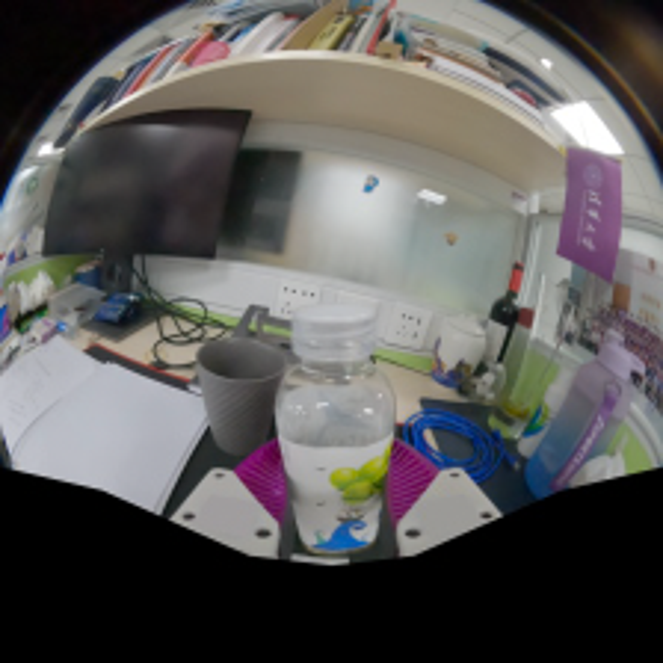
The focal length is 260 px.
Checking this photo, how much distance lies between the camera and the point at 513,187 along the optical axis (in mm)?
408

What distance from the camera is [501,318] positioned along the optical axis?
1.434 ft

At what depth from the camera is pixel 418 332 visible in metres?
0.513

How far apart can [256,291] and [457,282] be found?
430 mm

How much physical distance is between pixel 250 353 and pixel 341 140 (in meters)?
0.447

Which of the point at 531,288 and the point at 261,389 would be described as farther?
the point at 531,288

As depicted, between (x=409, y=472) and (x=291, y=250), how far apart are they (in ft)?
1.585

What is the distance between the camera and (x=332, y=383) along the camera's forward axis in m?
0.095

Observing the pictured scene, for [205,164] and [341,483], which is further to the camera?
[205,164]

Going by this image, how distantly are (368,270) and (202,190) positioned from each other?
371mm

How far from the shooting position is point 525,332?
37.0 centimetres

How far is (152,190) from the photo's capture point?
1.178 ft

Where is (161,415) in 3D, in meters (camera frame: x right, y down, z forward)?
(-0.204, 0.102, 0.244)

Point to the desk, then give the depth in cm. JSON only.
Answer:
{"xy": [140, 347], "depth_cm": 36.9}

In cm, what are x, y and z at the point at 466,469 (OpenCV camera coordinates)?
(16.5, 17.3, 25.5)

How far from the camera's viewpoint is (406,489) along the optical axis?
84 mm

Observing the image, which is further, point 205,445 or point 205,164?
point 205,164

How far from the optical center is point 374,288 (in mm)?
518
